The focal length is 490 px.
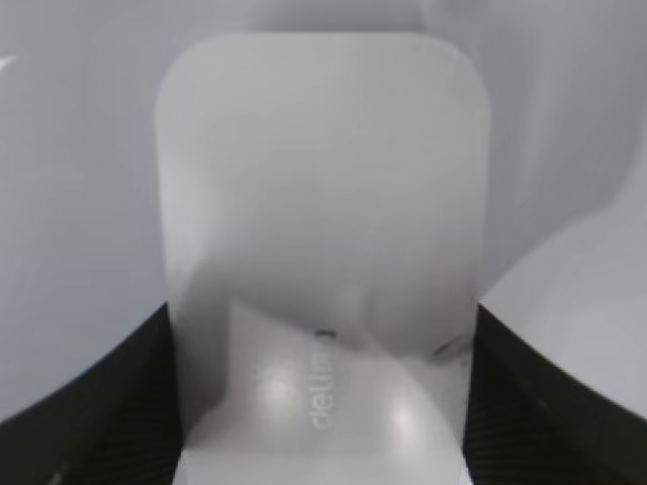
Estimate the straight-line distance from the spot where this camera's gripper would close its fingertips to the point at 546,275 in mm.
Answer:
61

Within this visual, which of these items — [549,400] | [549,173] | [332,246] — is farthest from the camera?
[549,173]

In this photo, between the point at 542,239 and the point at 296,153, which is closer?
the point at 296,153

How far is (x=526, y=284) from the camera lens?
131 mm

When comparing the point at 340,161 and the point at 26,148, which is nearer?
the point at 340,161

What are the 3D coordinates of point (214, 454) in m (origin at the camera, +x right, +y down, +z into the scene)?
(-0.024, 0.050, 0.108)

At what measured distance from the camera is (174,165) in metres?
0.10

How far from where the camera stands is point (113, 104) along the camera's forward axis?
0.368 ft

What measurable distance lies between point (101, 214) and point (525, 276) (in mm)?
108

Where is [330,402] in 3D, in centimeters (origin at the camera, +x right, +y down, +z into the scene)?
(0.1, 3.8, 10.6)

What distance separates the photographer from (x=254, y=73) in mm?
90

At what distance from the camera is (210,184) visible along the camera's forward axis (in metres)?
0.10

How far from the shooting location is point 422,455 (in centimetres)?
10.8

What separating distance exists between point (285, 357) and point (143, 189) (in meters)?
0.05

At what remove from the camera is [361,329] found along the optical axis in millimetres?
101

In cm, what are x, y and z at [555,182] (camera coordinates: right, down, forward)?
(5.6, -1.0, 12.2)

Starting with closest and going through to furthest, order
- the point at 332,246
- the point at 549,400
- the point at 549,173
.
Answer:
1. the point at 549,400
2. the point at 332,246
3. the point at 549,173

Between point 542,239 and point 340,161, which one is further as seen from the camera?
point 542,239

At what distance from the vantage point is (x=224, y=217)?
3.81 inches

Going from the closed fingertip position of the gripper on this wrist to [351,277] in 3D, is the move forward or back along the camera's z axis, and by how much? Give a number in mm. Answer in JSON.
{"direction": "back", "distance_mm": 22}

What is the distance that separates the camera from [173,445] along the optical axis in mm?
98

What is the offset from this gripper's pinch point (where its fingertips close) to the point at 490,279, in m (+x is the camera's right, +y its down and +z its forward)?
(0.044, -0.011, 0.009)

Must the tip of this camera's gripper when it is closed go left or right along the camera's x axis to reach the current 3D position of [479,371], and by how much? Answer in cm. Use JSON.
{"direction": "right", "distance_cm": 3.0}

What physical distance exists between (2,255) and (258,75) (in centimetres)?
8.3

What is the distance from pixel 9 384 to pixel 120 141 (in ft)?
0.26

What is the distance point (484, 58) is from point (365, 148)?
4.1cm
